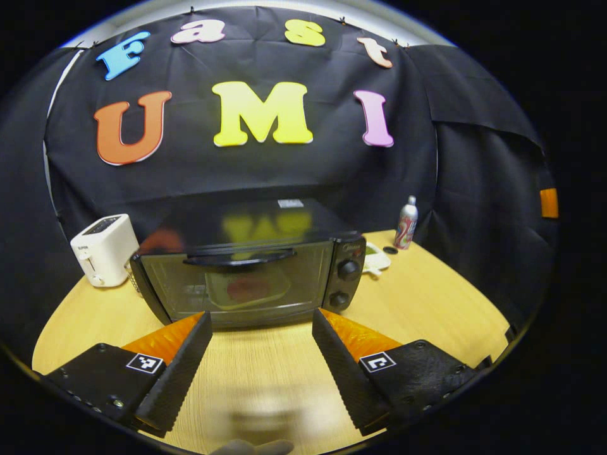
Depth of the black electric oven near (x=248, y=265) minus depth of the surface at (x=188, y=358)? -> about 15.8 centimeters
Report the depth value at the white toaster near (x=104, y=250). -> about 27.6 centimeters
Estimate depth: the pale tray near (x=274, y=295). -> about 27.0 centimeters
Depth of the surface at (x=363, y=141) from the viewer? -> about 71.0 centimeters
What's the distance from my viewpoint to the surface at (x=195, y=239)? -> about 23.2 centimeters
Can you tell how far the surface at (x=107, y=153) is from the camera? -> about 39.6 centimeters
